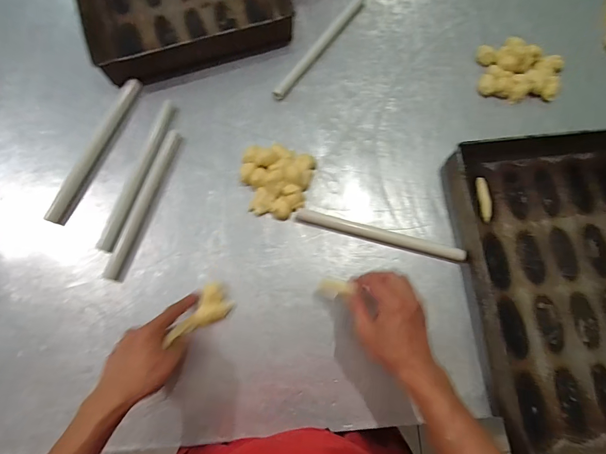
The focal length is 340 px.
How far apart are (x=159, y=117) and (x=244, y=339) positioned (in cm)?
42.1

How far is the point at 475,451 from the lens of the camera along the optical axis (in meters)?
0.356

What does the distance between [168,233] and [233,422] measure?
1.032 feet

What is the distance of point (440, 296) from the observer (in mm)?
574

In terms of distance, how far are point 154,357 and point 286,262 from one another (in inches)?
9.14

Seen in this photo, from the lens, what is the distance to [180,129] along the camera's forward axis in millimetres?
629

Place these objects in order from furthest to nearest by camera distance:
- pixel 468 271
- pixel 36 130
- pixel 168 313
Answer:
pixel 36 130
pixel 468 271
pixel 168 313

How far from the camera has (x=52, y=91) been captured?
64.2 cm

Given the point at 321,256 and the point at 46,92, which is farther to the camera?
the point at 46,92

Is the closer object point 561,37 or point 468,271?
point 468,271

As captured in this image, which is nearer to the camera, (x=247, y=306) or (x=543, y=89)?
(x=247, y=306)

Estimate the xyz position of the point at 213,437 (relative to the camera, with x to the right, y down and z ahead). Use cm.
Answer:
(-13.0, 30.9, 50.6)

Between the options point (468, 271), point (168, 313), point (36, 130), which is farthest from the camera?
point (36, 130)

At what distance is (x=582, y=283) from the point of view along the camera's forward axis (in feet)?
1.854

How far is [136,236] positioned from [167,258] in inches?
2.51

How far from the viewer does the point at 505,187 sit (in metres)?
0.607

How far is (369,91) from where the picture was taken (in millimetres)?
656

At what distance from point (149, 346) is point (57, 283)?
0.794 feet

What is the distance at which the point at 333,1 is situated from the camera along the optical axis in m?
0.675

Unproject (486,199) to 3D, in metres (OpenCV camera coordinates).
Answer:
(0.317, -0.047, 0.586)

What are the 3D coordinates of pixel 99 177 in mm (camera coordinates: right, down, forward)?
(-355, -86, 610)

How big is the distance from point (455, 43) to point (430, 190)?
31.2cm

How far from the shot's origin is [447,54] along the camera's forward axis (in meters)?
0.668
